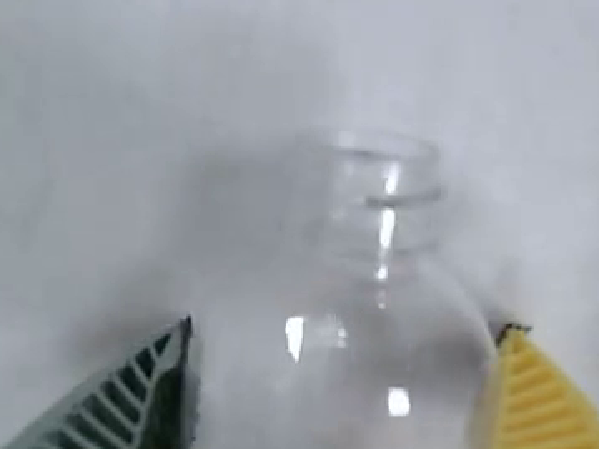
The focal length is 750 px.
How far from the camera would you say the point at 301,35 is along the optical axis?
0.109 metres

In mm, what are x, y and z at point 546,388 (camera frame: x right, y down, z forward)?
(41, 27, 128)

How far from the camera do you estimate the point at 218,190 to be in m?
0.116

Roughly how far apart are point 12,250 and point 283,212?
0.143 feet

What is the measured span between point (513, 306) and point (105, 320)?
67 millimetres

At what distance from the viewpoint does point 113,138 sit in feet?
0.369

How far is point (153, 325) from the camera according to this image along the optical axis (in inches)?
4.89

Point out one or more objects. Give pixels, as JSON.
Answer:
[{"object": "clear bottle", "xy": [363, 406]}]

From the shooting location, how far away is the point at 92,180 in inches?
4.50

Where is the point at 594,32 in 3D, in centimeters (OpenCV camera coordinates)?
(4.2, -2.7, 11.0)

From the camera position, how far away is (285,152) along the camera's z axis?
11.4cm

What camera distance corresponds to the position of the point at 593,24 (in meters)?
0.110

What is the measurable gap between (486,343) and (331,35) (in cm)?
6.0

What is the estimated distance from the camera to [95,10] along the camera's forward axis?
107 mm

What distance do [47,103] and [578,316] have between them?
90 mm
